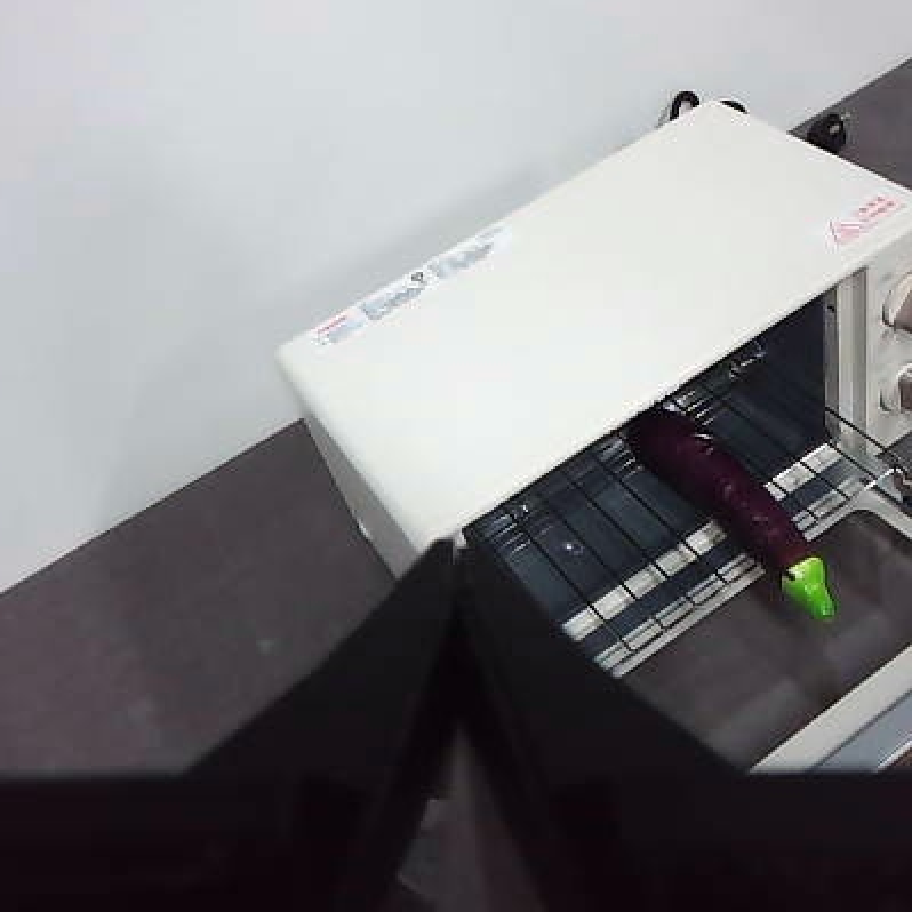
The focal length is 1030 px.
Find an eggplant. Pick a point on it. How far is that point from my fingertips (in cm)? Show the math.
Where the fingertips would meet: at (464, 614), depth: about 12.3 cm
Eggplant: at (670, 442), depth: about 62.9 cm
Ahead = object depth - fingertip depth = 62.9 - 12.3 = 50.6 cm
Right of the fingertips: about 12.9 cm
Down from the fingertips: about 1.7 cm
Distance = sqrt(ahead^2 + right^2 + down^2) = sqrt(50.6^2 + 12.9^2 + 1.7^2) = 52.2 cm
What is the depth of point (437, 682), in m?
0.104
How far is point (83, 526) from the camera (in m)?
0.885
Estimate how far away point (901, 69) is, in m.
1.072
